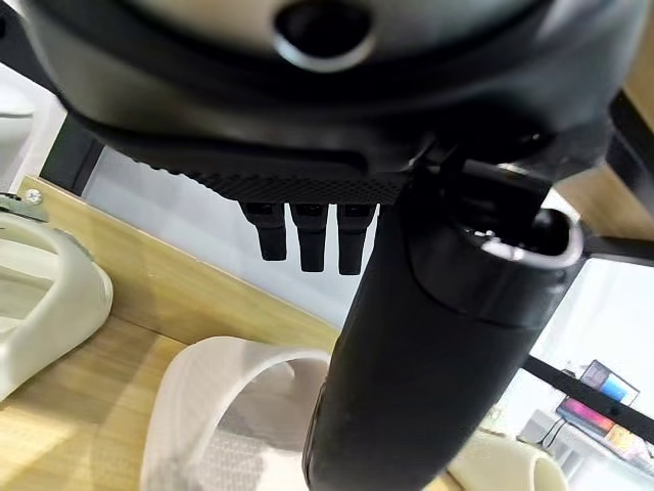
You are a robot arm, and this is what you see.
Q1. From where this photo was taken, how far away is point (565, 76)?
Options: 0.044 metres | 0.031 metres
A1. 0.044 metres

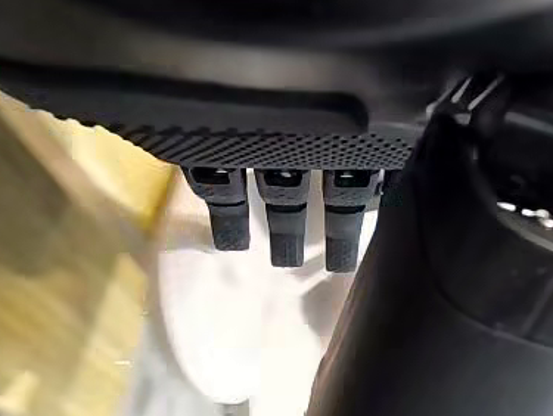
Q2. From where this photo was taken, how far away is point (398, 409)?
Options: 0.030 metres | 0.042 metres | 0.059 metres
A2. 0.059 metres

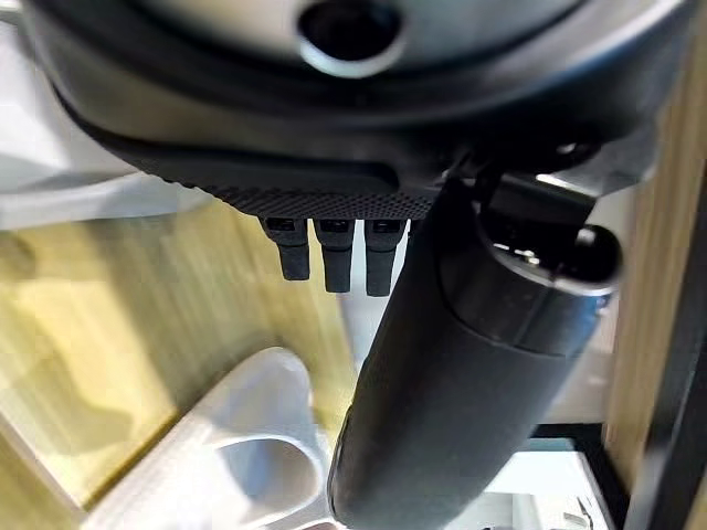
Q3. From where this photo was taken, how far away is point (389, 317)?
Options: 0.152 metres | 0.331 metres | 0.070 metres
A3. 0.070 metres

